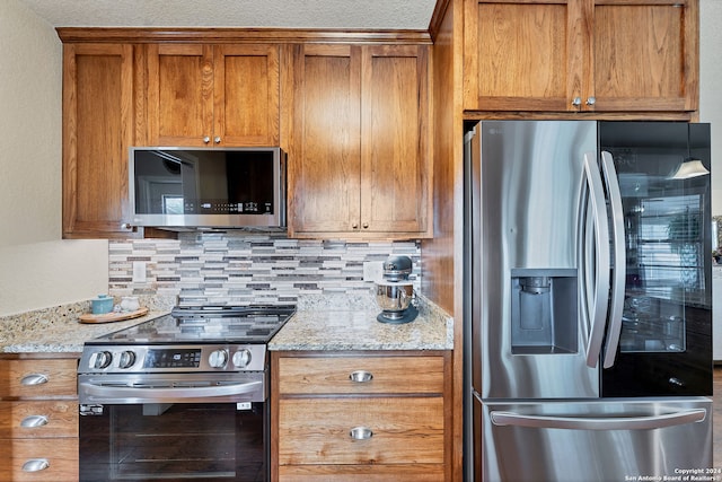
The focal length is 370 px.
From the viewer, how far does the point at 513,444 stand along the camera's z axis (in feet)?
4.48

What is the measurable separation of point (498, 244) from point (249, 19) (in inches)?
61.1

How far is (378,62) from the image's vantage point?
1.89m

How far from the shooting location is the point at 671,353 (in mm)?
1379

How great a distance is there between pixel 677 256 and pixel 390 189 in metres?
1.18

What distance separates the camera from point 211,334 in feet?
5.42

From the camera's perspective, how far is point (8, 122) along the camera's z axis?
63.2 inches

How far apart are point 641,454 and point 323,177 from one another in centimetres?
172

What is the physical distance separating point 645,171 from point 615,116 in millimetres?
282

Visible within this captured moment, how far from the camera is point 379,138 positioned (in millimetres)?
1892

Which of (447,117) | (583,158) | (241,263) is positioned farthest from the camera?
(241,263)

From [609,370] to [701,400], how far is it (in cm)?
37

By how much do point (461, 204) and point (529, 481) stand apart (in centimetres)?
105

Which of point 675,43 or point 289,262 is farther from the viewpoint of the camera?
point 289,262

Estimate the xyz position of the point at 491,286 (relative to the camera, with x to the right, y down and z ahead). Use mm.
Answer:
(473, 164, 1357)

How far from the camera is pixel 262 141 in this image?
6.15ft

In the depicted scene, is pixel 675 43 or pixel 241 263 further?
pixel 241 263

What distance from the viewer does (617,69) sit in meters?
1.49

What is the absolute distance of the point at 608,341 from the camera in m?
1.31

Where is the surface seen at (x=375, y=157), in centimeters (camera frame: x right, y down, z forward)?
(7, -42, 189)

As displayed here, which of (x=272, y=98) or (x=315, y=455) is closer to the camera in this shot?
(x=315, y=455)

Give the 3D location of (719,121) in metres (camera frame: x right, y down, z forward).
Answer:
(2.90, -0.97, 3.02)

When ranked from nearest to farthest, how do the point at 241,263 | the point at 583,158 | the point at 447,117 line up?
the point at 583,158 < the point at 447,117 < the point at 241,263
